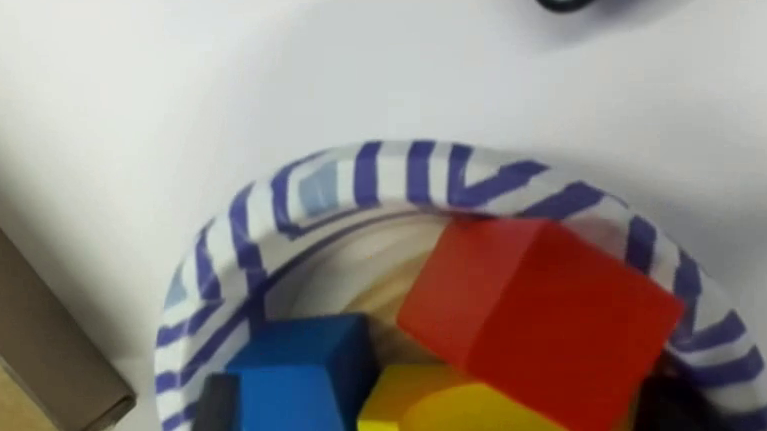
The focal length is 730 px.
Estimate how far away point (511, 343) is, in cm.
13.7
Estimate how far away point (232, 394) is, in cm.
14.4
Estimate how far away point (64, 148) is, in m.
0.264
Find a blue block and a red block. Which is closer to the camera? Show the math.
Blue block: pixel (307, 371), depth ≈ 18.5 cm
Red block: pixel (529, 308), depth ≈ 13.6 cm
Compare the depths: 13.6 < 18.5
Closer to the camera: red block
